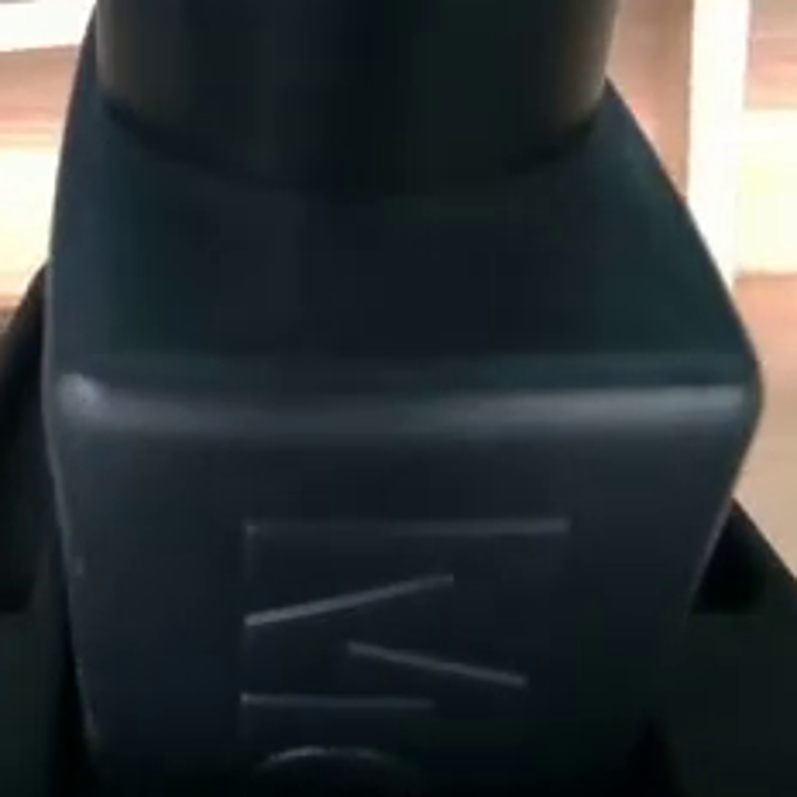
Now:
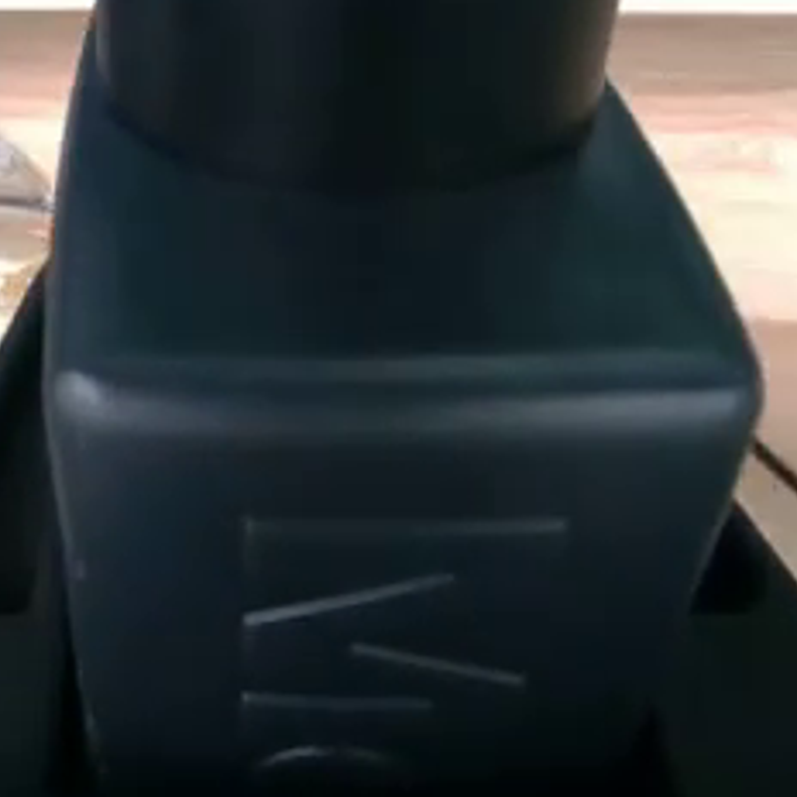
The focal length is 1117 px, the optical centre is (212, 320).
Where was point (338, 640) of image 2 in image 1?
on the gripper
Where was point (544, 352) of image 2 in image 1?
on the gripper
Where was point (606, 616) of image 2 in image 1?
on the gripper
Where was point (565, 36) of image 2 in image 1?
on the gripper
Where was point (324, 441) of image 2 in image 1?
on the gripper
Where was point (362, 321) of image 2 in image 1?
on the gripper
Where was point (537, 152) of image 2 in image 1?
on the gripper
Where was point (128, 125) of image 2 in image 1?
on the gripper
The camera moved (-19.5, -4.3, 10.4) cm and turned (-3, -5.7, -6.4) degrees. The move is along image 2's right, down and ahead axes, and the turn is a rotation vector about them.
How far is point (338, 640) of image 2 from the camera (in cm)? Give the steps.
Same point in image 1: it moves with the camera, so can't triangulate
Depth by eye ~ 6.3 cm
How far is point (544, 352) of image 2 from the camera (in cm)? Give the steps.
Same point in image 1: it moves with the camera, so can't triangulate
Depth by eye ~ 5.5 cm
